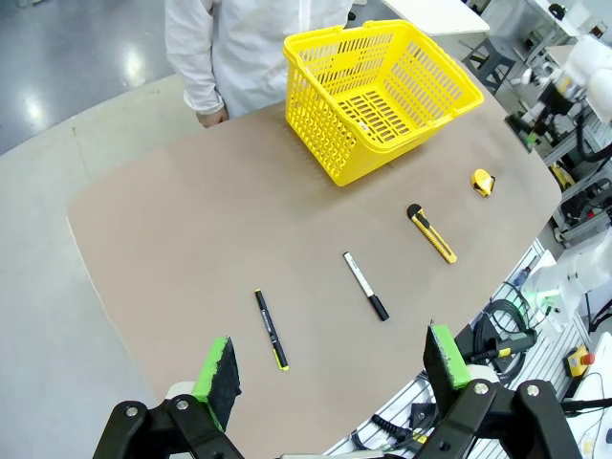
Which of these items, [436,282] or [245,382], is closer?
[245,382]

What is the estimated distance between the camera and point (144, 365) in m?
0.46

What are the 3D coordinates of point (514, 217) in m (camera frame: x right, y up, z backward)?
(0.534, 0.041, -0.767)

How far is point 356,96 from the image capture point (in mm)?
756

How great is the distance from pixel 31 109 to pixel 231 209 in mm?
1773

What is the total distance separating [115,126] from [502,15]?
393.9 cm

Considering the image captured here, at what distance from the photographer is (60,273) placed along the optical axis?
1.19 metres

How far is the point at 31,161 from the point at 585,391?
2.43 metres

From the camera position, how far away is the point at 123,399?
1085mm

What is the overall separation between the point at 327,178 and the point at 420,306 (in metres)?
0.30

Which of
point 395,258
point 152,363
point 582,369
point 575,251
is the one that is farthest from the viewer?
point 575,251

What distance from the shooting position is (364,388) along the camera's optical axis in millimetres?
528

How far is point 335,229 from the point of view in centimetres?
62.0

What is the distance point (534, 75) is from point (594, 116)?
1.51m

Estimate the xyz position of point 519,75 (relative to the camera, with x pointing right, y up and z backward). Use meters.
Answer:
(2.395, 1.762, -3.046)

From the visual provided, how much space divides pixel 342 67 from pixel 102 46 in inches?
75.30

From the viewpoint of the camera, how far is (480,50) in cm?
271.9

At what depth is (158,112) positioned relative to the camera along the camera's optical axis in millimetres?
1605

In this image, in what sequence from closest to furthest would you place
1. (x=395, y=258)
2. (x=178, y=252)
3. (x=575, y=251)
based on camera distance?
(x=178, y=252), (x=395, y=258), (x=575, y=251)

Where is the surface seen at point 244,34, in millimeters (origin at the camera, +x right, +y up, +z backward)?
(-129, 427, -655)

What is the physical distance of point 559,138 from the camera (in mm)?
2462

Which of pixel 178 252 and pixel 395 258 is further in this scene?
pixel 395 258

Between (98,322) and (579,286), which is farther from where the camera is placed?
(98,322)
